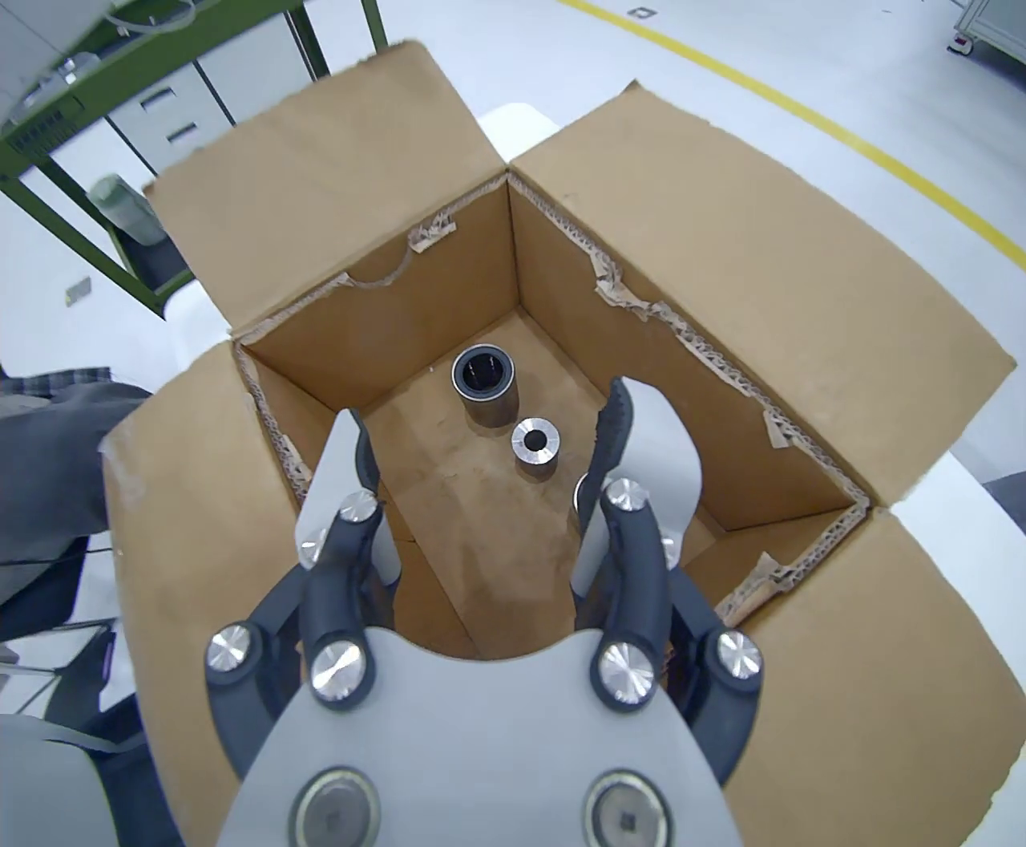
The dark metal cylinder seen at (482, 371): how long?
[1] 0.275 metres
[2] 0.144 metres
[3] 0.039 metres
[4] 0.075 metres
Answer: 4
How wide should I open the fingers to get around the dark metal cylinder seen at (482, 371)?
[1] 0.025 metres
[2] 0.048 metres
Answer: 2
